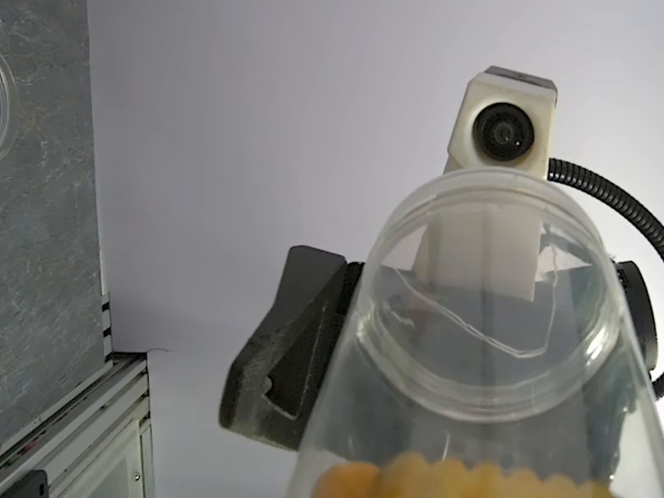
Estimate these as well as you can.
(1) Estimate how far from the lens the point at [178, 439] is. A rough figure will do.
Solution: 818 mm
(2) How distant is the point at [150, 463] from the point at [178, 486]? A rough figure will do.
Solution: 49 mm
(3) Determine the distance from the point at [207, 267] to the point at [593, 144]. A rough figure will do.
Solution: 516 mm
(4) how far away is the point at [178, 439] from the point at [69, 286]
A rough figure will do.
Solution: 284 mm
(5) Find the depth of the point at [593, 144]. A rough figure will do.
Solution: 661 mm
